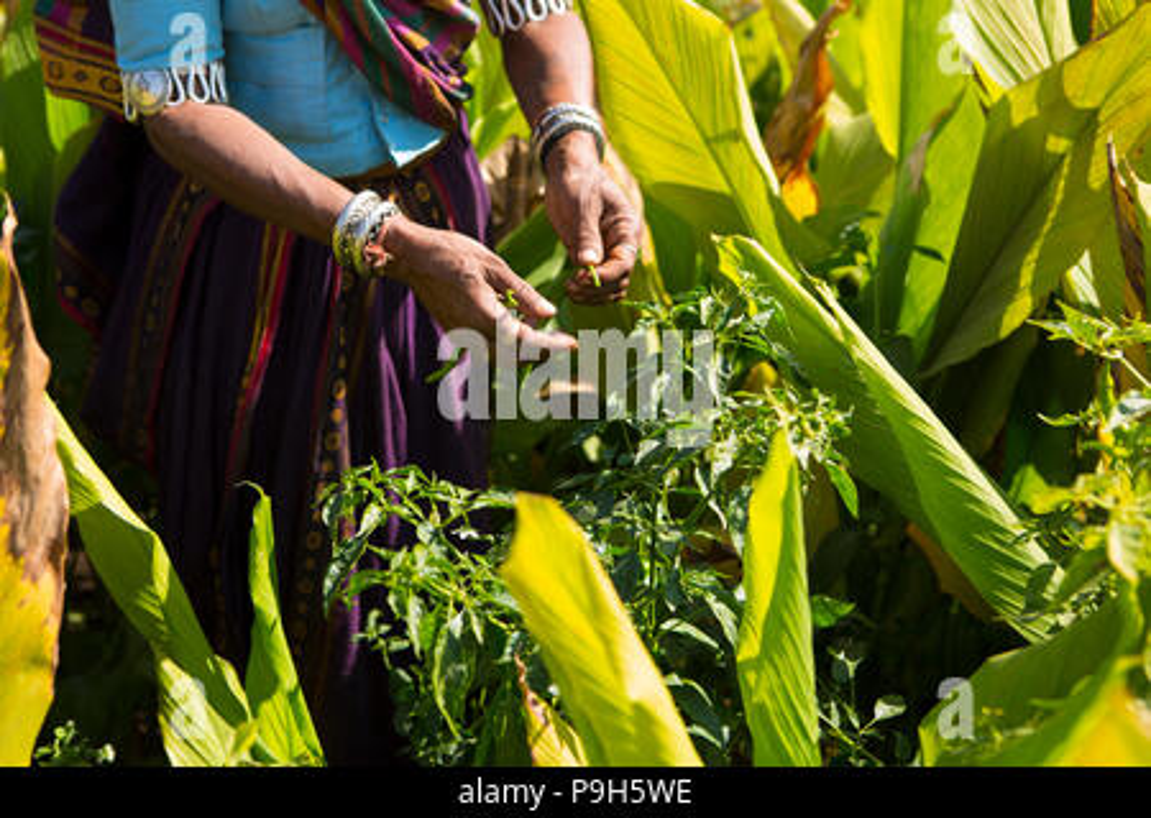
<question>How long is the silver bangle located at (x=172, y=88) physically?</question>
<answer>8 centimetres.</answer>
